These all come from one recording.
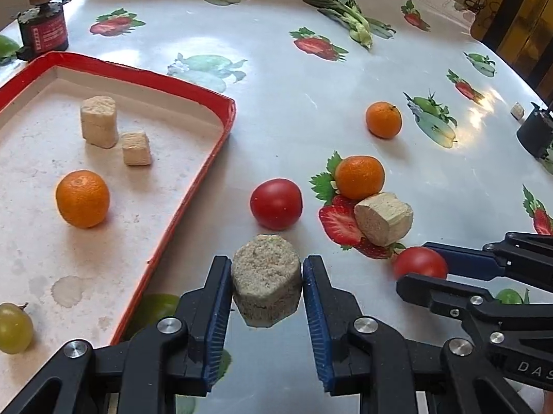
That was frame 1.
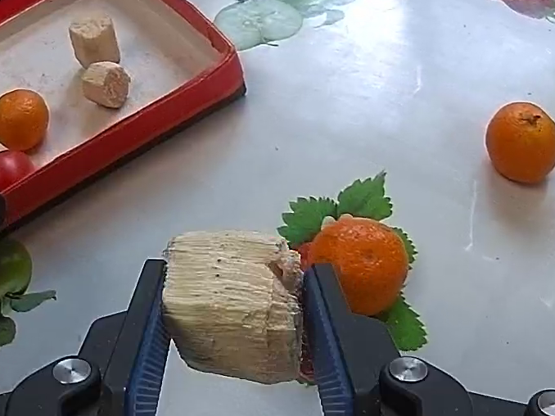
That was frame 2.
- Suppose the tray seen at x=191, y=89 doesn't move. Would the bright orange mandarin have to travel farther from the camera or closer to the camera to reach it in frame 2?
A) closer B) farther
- B
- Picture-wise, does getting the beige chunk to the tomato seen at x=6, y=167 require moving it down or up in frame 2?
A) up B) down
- A
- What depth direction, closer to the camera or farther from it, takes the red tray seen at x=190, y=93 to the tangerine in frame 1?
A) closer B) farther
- A
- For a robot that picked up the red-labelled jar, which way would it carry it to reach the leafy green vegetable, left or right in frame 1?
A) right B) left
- A
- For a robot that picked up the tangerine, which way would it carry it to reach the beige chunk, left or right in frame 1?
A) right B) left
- A
